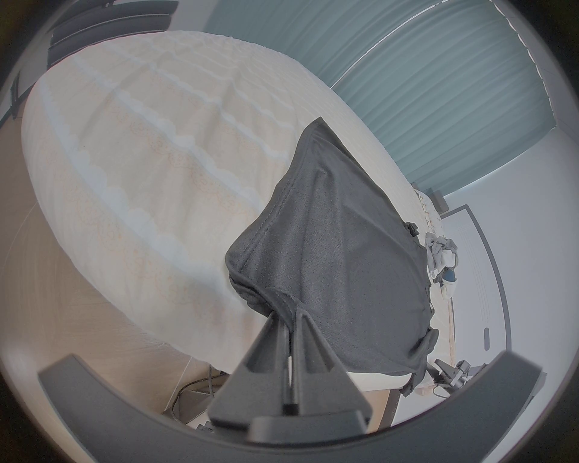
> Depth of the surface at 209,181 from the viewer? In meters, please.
0.116
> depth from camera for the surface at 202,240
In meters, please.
0.099
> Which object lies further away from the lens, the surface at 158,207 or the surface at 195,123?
surface at 195,123
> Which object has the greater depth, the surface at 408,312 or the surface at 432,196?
surface at 432,196
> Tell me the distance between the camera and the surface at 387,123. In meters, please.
1.124
